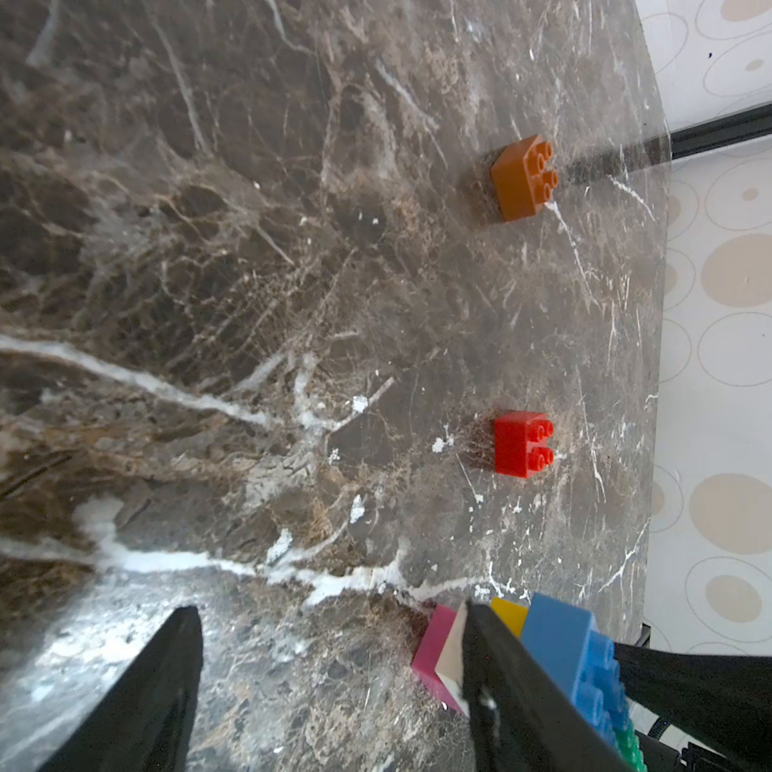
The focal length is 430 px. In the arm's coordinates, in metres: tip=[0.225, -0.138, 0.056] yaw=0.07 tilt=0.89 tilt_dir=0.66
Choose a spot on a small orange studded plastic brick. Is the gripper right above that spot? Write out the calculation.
Small orange studded plastic brick: at (522, 178)
Spot straight below the gripper: (214, 564)
Error right in the picture ~ 0.181 m
Error up in the picture ~ 0.155 m
Picture right, in the arm's axes = (cos(yaw), sin(yaw)) = (cos(0.07), sin(0.07)) = (0.998, 0.070)
Picture up, in the arm's axes = (-sin(yaw), cos(yaw)) = (-0.070, 0.998)
Move = error right * picture right + error up * picture up = 0.181 * (0.998, 0.070) + 0.155 * (-0.070, 0.998) = (0.170, 0.167) m
New position = tip + move = (0.225, -0.138) + (0.170, 0.167) = (0.395, 0.029) m
Length of the move = sqrt(0.170**2 + 0.167**2) = 0.238 m
Lined up (within 0.02 m)? 0.238 >= 0.02, so no
